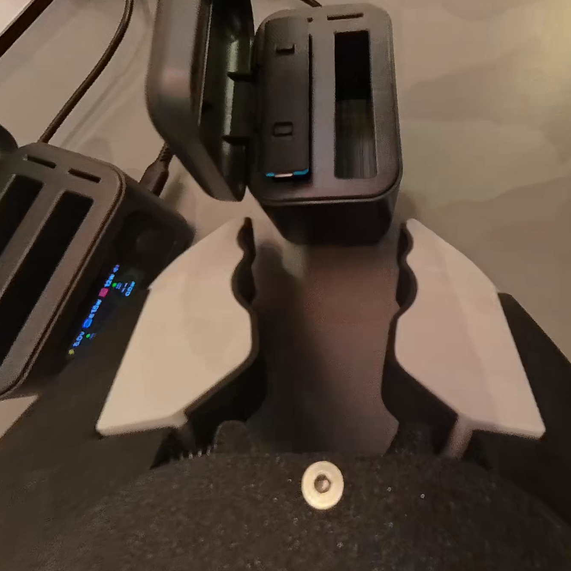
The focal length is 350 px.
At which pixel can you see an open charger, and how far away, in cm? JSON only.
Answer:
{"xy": [329, 120], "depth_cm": 10.2}

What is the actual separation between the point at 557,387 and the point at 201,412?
0.07 metres

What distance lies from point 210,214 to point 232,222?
47mm

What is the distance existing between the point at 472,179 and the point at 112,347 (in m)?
0.14

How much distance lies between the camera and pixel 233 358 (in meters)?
0.08

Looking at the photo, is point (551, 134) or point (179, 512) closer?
point (179, 512)

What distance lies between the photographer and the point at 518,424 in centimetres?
6.0

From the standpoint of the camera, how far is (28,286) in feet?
0.40

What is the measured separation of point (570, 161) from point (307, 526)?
0.549 ft

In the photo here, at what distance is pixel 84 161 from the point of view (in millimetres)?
119

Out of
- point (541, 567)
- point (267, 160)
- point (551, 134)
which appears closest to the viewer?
point (541, 567)

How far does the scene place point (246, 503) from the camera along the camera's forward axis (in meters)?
0.05

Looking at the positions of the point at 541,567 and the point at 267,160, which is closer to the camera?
the point at 541,567

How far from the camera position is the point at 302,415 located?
138mm

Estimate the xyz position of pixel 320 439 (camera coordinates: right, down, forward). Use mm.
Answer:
(14, 56, 136)

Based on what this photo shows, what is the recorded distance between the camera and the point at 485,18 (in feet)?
0.49

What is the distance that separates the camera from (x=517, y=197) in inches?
5.21

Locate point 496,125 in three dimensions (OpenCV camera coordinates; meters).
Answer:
(0.096, -0.073, 0.139)
